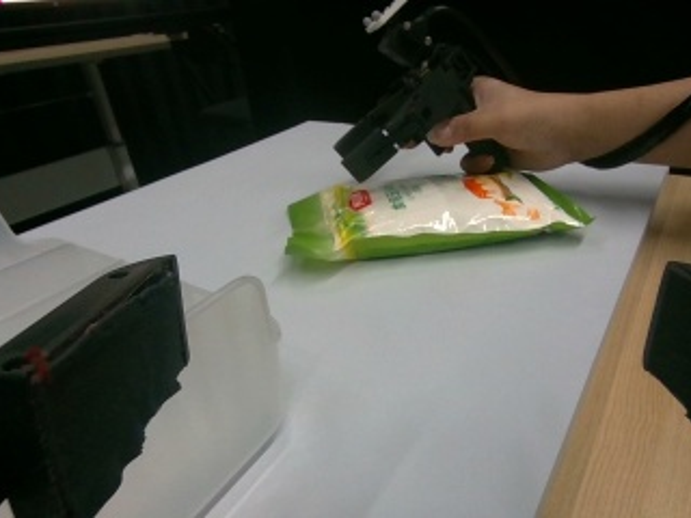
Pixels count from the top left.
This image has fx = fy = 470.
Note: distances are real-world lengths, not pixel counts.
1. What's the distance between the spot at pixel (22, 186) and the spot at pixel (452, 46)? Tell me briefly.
About 173.3 centimeters apart.
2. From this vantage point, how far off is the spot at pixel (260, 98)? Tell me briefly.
Around 150.5 centimeters.
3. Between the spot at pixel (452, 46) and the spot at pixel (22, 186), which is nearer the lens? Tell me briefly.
The spot at pixel (452, 46), I think.
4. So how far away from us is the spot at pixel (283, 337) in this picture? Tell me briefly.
Roughly 28.2 centimeters from the viewpoint.
